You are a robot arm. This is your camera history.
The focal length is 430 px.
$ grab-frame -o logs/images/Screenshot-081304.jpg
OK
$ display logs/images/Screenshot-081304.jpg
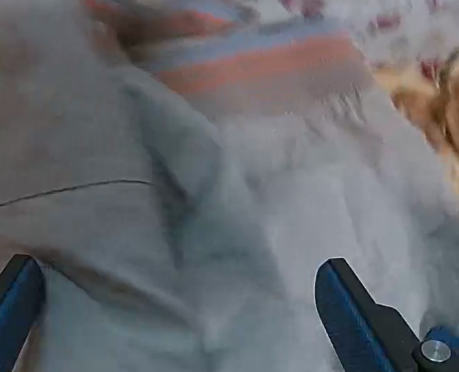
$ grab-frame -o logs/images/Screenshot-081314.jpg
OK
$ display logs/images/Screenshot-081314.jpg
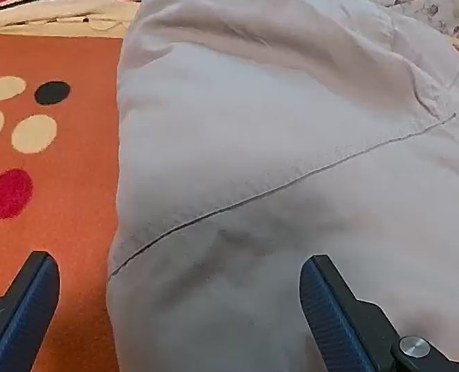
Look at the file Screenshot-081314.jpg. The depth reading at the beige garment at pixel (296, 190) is 6.3 inches.
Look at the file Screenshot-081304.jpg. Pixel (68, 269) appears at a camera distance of 5.0 inches.
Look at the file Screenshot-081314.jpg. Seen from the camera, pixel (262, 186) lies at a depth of 6.3 inches.
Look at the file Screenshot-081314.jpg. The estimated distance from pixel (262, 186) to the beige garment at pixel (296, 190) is 0.5 inches.
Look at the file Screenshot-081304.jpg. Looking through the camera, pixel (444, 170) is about 10.5 inches away.
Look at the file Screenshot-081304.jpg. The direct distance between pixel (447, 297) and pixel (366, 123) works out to 5.2 inches.
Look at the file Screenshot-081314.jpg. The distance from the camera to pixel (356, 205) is 6.2 inches.
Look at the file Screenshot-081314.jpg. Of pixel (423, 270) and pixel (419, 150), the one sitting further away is pixel (419, 150).
